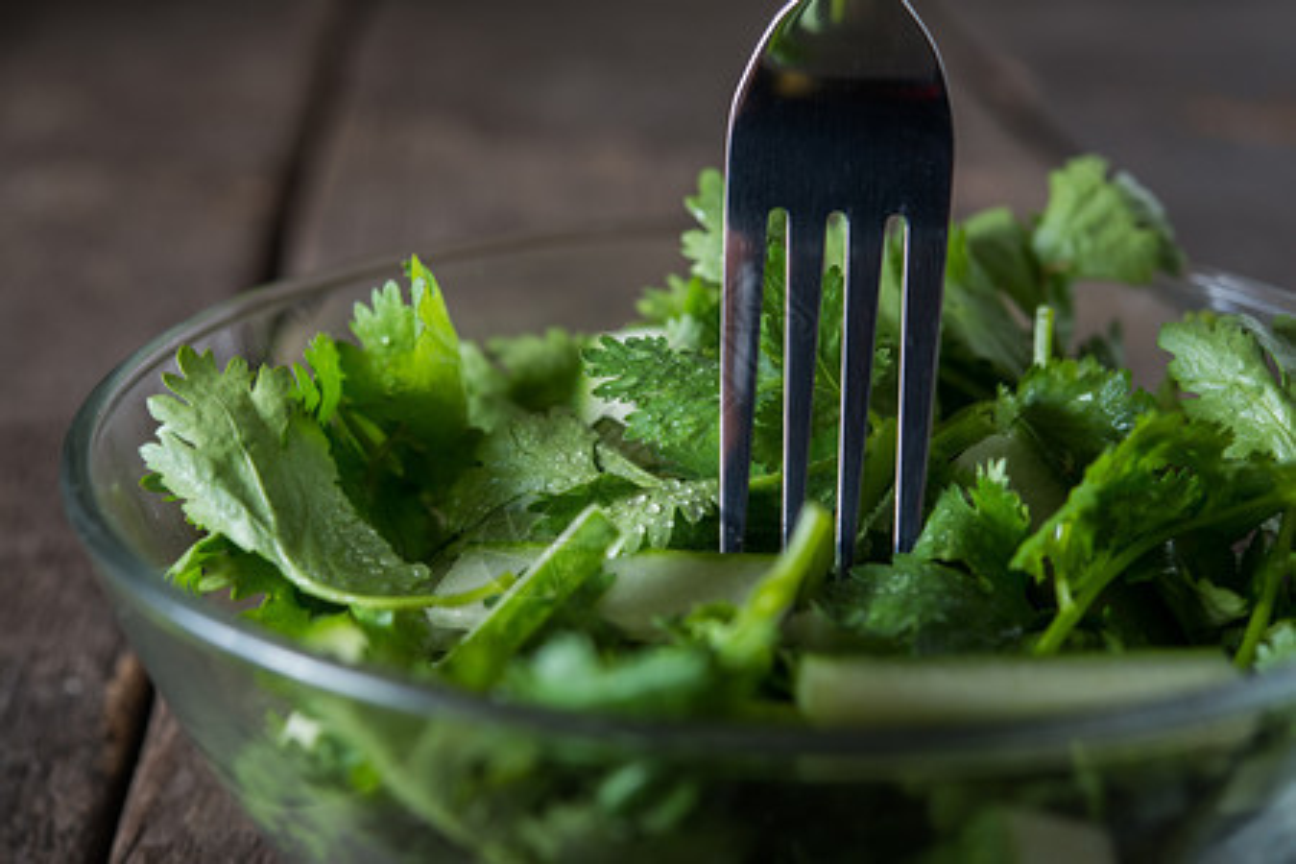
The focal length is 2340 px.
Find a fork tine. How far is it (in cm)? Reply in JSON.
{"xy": [856, 372], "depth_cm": 27.7}
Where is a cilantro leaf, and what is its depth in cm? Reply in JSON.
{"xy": [272, 482], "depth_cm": 27.6}
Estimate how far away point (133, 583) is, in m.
0.244
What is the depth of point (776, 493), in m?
0.289
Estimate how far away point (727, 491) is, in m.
0.281
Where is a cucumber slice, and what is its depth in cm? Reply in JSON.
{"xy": [997, 686], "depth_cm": 23.4}
